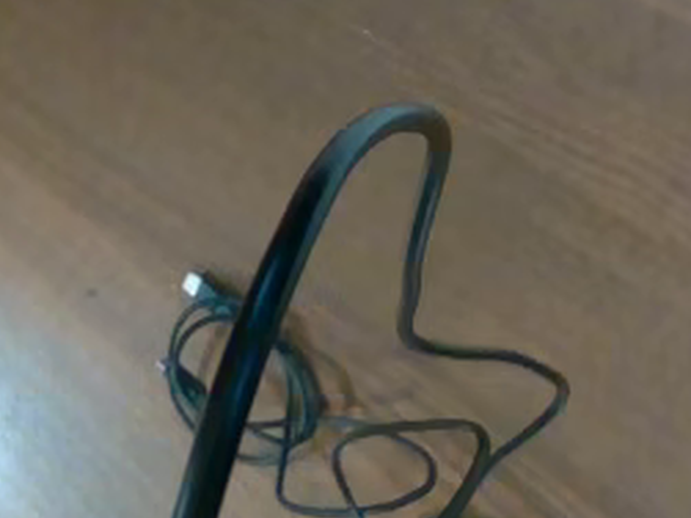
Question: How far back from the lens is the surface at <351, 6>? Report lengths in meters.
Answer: 0.56 meters

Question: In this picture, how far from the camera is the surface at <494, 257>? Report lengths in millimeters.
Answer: 493 millimeters

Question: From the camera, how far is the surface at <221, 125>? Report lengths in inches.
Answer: 22 inches

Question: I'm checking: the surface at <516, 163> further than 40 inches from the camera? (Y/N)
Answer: N

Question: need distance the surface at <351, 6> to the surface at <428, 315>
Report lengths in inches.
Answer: 8 inches

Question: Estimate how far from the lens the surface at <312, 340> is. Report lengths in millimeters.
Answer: 503 millimeters

